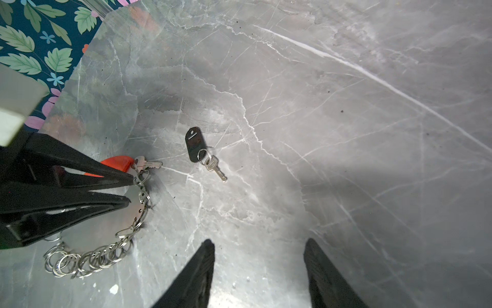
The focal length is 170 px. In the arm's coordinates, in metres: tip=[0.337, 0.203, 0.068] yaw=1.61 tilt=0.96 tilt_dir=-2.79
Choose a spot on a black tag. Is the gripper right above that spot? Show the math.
Black tag: at (193, 138)
Spot straight below the gripper: (282, 241)
Offset right in the picture ~ -0.103 m
Offset up in the picture ~ 0.106 m
Picture right, in the arm's axes = (cos(yaw), sin(yaw)) = (cos(1.61), sin(1.61)) = (-0.039, 0.999)
Picture up, in the arm's axes = (-sin(yaw), cos(yaw)) = (-0.999, -0.039)
Move = offset right * picture right + offset up * picture up = -0.103 * (-0.039, 0.999) + 0.106 * (-0.999, -0.039) = (-0.102, -0.107) m
Target = tip + move = (0.337, 0.203) + (-0.102, -0.107) = (0.235, 0.096) m
Distance to move = sqrt((-0.102)**2 + (-0.107)**2) = 0.148 m
Lined up (within 0.02 m)? 0.148 >= 0.02, so no
